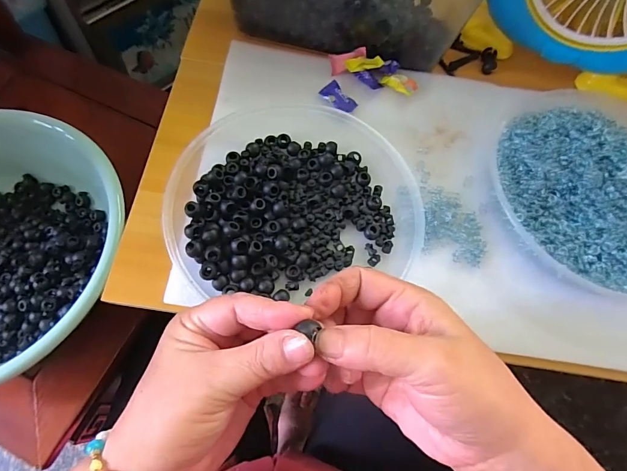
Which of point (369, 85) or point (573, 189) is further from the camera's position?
point (369, 85)

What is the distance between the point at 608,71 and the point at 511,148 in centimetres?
21.4

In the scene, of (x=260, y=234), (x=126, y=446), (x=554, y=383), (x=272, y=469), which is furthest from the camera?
(x=554, y=383)

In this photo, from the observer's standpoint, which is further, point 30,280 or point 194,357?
point 30,280

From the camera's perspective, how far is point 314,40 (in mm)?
485

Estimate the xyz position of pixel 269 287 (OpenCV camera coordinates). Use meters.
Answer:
(-0.041, 0.047, 0.341)

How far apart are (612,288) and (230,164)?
391 millimetres

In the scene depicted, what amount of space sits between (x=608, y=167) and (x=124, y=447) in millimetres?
499

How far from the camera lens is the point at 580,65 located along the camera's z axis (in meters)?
0.503

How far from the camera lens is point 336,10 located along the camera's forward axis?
1.462 feet

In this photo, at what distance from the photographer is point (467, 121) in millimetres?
468

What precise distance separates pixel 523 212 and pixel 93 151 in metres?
0.473

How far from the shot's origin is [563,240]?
390mm

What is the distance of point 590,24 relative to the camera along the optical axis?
467 mm

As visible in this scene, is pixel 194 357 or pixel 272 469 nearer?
pixel 194 357

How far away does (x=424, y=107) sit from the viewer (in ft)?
1.532

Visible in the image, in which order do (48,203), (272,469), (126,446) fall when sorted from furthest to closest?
(48,203) > (272,469) > (126,446)

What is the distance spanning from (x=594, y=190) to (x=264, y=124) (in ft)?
1.168

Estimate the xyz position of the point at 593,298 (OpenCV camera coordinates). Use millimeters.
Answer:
(265, 60, 371)

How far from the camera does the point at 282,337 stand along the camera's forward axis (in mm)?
193

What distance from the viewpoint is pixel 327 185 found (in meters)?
0.395

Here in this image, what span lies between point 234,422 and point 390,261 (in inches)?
8.31

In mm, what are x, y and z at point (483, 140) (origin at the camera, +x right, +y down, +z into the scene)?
(198, -111, 452)
